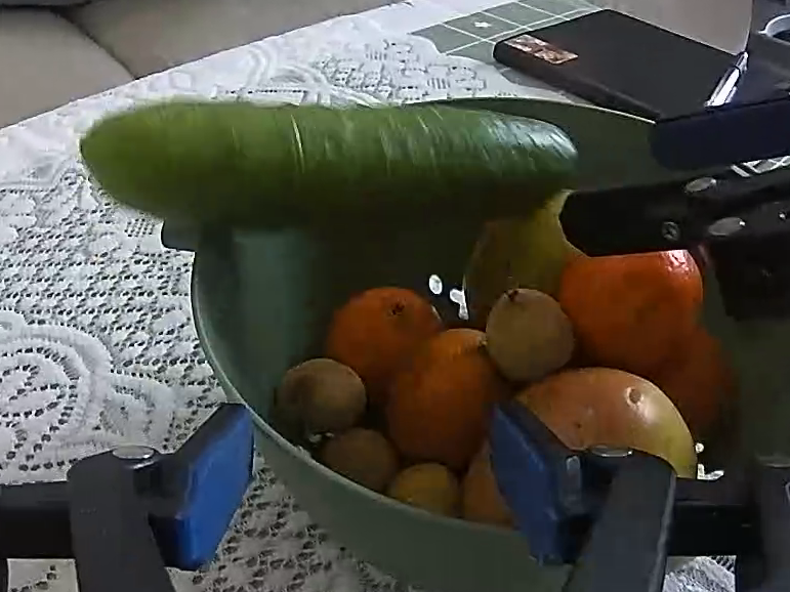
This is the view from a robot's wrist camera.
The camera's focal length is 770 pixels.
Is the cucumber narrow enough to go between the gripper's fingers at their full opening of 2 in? yes
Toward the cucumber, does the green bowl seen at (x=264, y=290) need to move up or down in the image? up
